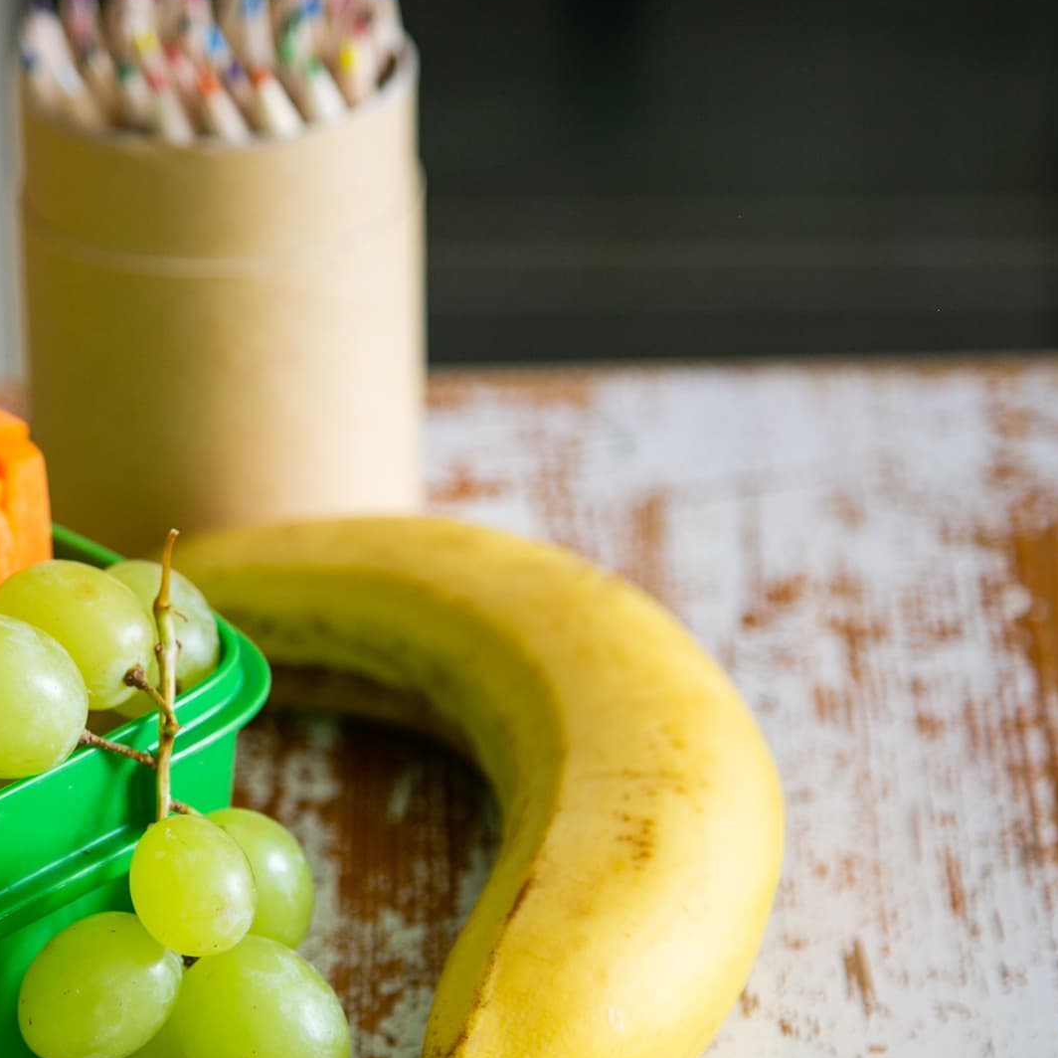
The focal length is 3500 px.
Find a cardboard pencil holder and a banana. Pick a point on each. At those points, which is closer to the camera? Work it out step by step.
Cardboard pencil holder: at (230, 320), depth ≈ 58.3 cm
Banana: at (571, 804), depth ≈ 50.6 cm
Compare the depths: 50.6 < 58.3
Answer: banana
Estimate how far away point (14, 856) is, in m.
0.47
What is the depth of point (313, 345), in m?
0.59
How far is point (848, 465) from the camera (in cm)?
66.1
